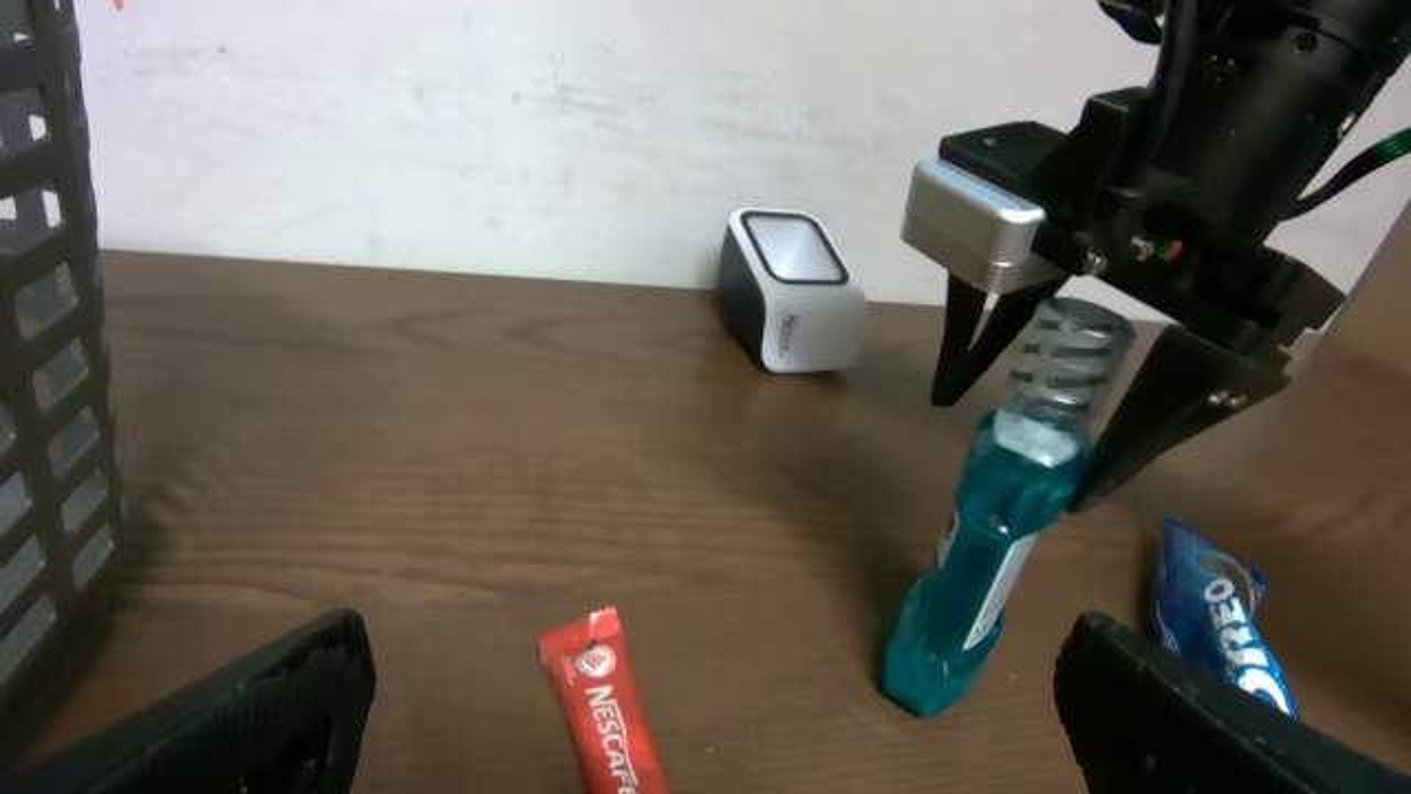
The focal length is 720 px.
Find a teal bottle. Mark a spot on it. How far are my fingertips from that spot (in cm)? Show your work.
Where the fingertips would meet: at (703, 652), depth ≈ 9.5 cm
Teal bottle: at (1030, 448), depth ≈ 24.0 cm
Forward = object depth - fingertip depth = 24.0 - 9.5 = 14.5 cm
Right of the fingertips ≈ 10.9 cm
Down from the fingertips ≈ -1.7 cm
Straight-line distance = √(forward² + right² + down²) = √(14.5² + 10.9² + (-1.7)²) = 18.2 cm
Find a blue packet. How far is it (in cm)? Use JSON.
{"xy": [1207, 585], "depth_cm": 33.5}
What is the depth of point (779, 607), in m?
0.34
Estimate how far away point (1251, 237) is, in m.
0.22
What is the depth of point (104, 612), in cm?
27.1
